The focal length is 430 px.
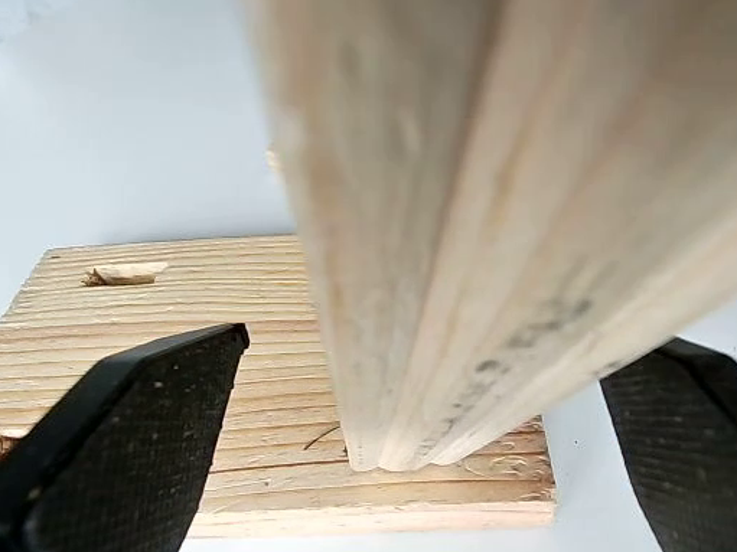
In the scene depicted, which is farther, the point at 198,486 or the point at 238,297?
the point at 238,297

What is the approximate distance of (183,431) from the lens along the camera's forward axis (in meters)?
0.075

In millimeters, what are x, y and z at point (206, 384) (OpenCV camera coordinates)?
(-30, 20, 84)

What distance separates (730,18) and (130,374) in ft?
0.265

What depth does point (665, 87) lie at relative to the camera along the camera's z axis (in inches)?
1.56

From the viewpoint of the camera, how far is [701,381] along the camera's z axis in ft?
0.191

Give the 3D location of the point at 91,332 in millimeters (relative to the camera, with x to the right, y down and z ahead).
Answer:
(-112, 23, 187)

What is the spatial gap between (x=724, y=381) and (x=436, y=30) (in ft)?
0.197

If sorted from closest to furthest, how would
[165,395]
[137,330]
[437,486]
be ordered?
[165,395]
[437,486]
[137,330]

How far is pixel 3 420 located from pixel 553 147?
19.7 centimetres

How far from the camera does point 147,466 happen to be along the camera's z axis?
0.215 feet

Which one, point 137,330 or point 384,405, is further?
point 137,330

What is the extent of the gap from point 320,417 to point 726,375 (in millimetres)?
121

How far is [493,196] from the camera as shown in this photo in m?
0.051

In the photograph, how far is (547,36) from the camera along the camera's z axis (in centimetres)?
3.8

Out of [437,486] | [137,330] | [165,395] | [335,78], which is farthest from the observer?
[137,330]

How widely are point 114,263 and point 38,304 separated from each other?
0.112 feet

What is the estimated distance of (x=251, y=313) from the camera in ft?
0.621

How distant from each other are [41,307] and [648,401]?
228mm

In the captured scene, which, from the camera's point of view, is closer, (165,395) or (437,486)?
(165,395)

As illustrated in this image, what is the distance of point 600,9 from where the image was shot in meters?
0.037

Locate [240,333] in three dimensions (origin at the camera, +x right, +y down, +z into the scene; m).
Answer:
(-0.028, 0.013, 0.096)

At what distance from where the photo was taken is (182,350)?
77 mm
